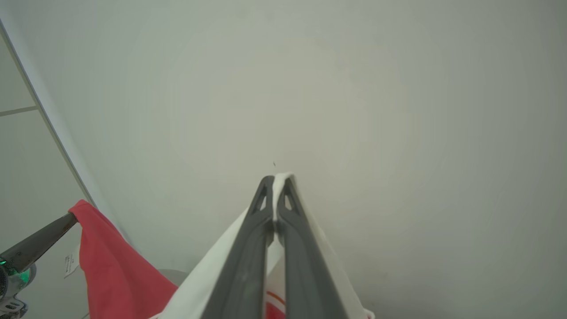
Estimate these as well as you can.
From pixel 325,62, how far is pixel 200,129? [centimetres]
31.6 cm
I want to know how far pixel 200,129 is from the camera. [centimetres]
49.8 cm
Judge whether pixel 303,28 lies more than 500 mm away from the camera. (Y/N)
N
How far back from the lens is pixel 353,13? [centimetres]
28.7 cm
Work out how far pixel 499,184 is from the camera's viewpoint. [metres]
0.271 m
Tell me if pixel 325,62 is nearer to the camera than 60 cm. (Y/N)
Y
